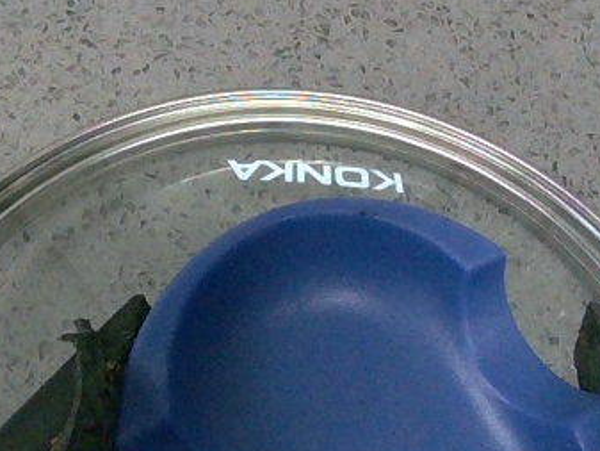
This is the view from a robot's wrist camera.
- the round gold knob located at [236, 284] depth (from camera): No round gold knob visible
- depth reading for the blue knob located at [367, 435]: 0.091 m
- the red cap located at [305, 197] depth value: Can't see any red cap
